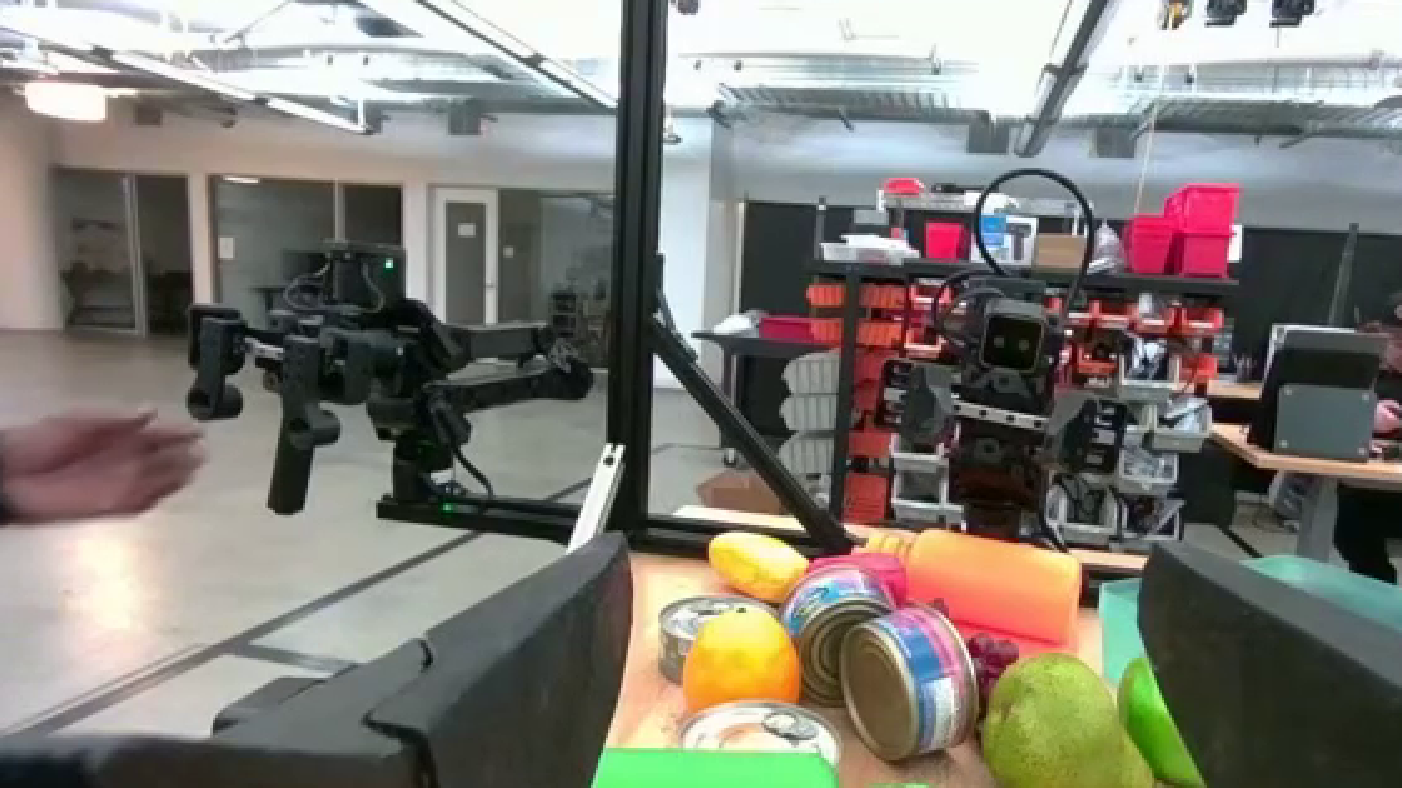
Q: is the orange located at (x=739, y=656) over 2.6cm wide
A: yes
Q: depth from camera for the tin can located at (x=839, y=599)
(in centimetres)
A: approx. 52.3cm
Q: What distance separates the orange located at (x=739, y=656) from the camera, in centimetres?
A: approx. 46.9cm
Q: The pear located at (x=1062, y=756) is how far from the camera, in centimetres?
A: approx. 40.8cm
